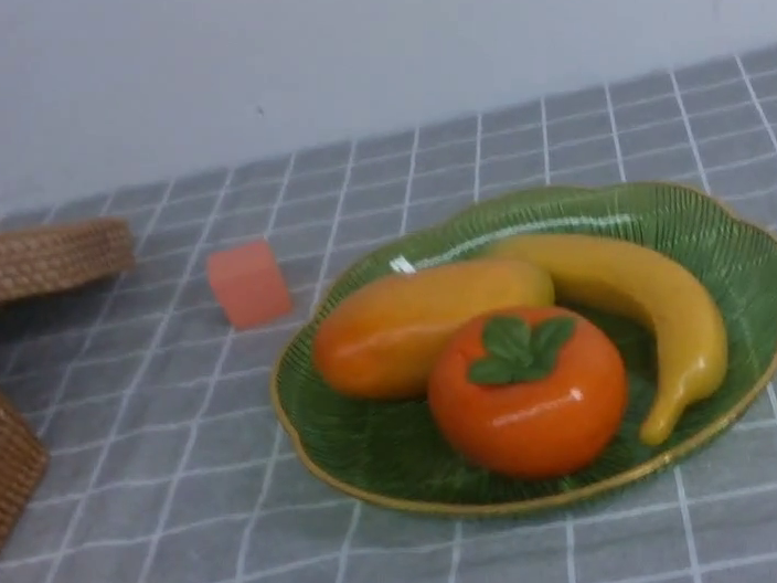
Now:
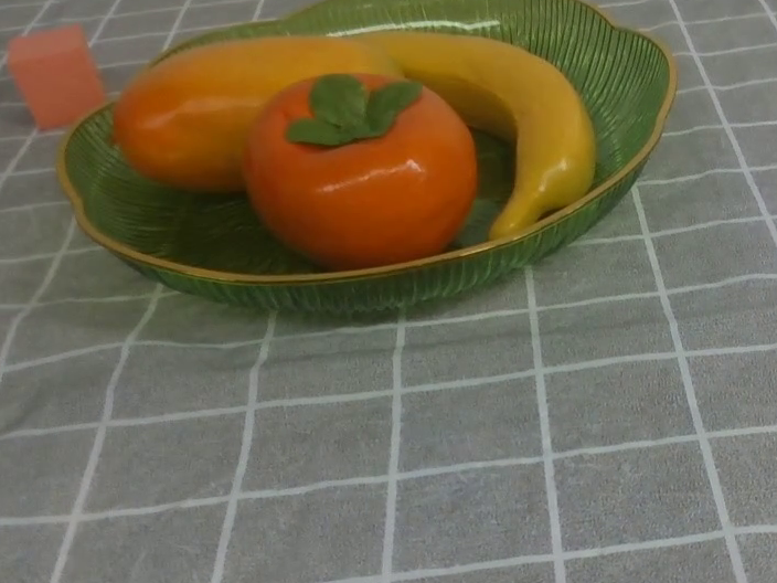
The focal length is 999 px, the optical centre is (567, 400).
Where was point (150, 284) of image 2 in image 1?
[351, 488]
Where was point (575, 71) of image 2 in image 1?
[701, 251]
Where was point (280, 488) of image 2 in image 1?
out of view
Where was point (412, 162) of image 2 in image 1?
[574, 391]
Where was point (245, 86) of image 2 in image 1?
[421, 313]
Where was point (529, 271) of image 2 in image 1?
[677, 465]
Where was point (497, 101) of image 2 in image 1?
[637, 304]
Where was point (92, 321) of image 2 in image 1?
[308, 528]
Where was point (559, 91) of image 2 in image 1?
[690, 291]
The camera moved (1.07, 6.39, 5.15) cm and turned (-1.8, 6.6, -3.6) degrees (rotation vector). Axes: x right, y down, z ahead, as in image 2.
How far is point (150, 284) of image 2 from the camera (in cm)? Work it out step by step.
Match in image 1: (351, 488)
Lens distortion: small
Corrected for the turn = (351, 488) rotated by (1.8, -6.6, 3.6) degrees = (223, 441)
Disparity in y = 441 - 284 = 157 px
Pixels from centre = 441 - 400 = 41 px
Depth = (focal length * move down - pixels from centre * move ahead) / disparity = (999 * 6.39 - 41 * 5.15) / 157 = (6383.61 - 211.15) / 157 = 6172.46 / 157 = 39.3 cm
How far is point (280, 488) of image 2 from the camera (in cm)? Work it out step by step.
Match in image 1: out of view, so can't triangulate
Estimated depth ≈ 30.6 cm
